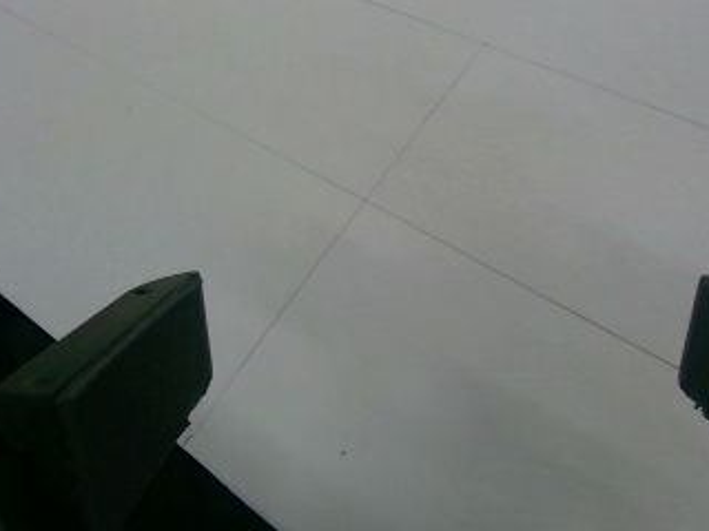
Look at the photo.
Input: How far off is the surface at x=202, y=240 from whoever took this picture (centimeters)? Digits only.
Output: 19.9
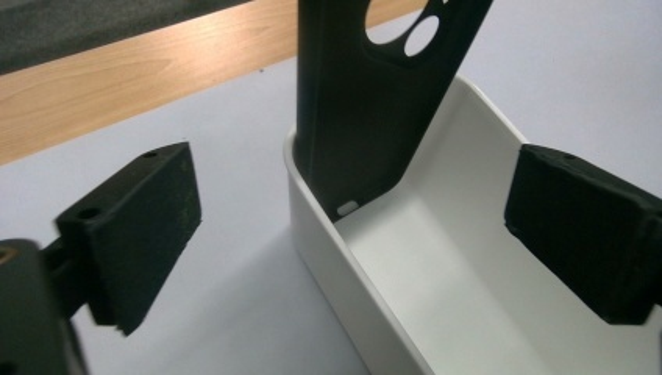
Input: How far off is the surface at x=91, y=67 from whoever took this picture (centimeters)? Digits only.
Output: 27.1
